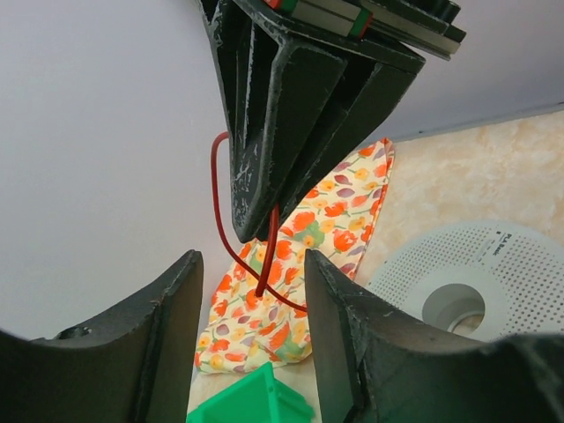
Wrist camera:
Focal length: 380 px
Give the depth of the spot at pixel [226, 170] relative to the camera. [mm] Roughly 726 mm from the viewpoint.
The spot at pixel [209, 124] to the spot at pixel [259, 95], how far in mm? Roughly 605 mm.
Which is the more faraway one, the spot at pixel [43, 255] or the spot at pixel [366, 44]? The spot at pixel [43, 255], by depth.
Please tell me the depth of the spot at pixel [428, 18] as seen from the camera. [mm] It's 116 mm away.
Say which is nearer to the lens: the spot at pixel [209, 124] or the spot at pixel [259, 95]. It's the spot at pixel [259, 95].
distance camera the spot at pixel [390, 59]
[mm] The spot at pixel [390, 59] sits about 117 mm away.
